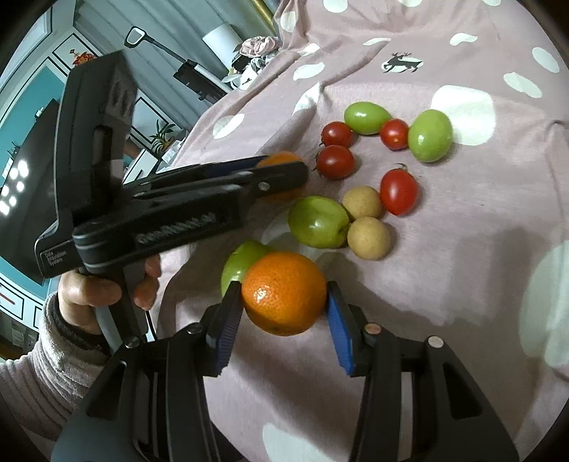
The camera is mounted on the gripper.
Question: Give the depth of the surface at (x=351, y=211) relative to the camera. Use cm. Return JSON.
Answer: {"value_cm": 13.5}

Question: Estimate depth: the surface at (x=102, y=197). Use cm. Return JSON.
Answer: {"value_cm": 7.6}

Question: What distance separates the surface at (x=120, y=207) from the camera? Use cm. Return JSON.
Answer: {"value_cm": 8.1}

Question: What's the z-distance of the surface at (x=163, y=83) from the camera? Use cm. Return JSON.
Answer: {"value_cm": 141.2}

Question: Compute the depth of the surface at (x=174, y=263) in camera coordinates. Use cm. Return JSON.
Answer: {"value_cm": 22.9}

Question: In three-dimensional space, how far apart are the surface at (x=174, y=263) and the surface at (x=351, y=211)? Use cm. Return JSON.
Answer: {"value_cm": 20.1}

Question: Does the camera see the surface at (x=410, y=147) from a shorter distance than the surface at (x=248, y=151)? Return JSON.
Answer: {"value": true}

